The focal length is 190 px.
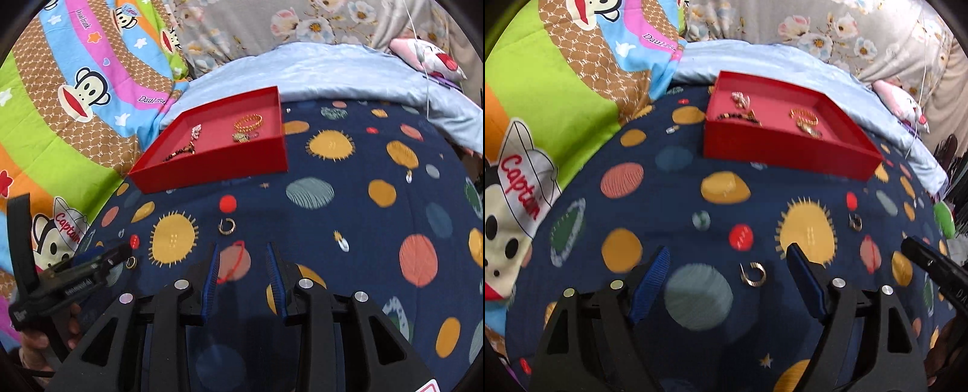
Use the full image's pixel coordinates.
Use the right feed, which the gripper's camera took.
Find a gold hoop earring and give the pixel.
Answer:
(754, 274)

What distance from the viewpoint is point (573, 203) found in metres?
0.143

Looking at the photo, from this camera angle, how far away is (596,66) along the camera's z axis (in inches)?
7.61

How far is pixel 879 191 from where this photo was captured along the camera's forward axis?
0.211 meters

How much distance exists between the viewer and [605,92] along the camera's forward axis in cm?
21.1

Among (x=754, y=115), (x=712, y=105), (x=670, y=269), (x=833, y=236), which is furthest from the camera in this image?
(x=754, y=115)

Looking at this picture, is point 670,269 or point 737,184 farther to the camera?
point 737,184

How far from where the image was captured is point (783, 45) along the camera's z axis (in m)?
0.805

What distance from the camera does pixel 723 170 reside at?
19.4cm

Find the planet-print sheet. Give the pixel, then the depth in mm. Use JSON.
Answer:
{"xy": [678, 193], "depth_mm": 168}

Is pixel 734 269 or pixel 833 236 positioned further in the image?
pixel 833 236

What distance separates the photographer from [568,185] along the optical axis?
0.157 meters

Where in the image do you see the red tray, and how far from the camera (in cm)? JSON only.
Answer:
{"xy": [787, 148], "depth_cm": 18.7}

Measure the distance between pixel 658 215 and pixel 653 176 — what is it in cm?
4.8

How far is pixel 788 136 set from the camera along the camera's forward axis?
0.174 meters

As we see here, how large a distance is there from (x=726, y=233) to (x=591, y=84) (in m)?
0.292

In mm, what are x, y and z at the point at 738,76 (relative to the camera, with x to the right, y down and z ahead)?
(24, -244, 322)

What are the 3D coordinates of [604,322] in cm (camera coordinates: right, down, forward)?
(-4.4, 4.5, 4.4)

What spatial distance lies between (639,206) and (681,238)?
2.01 inches

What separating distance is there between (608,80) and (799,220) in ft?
1.170
